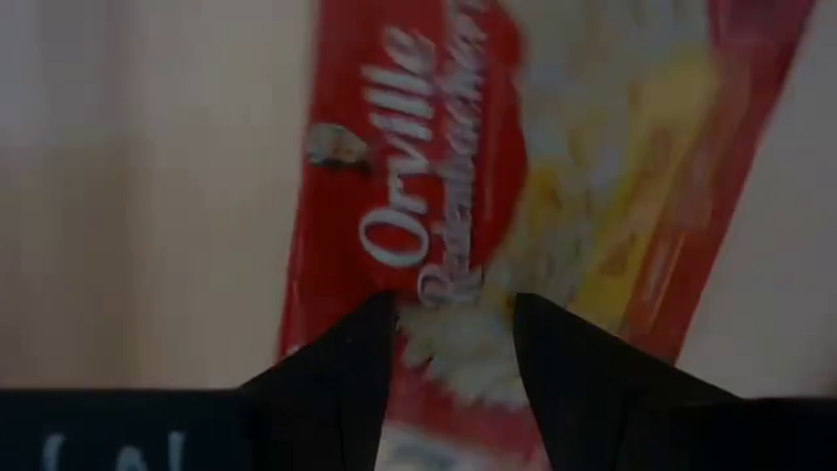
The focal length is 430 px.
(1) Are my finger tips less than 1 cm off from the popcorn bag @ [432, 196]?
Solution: No
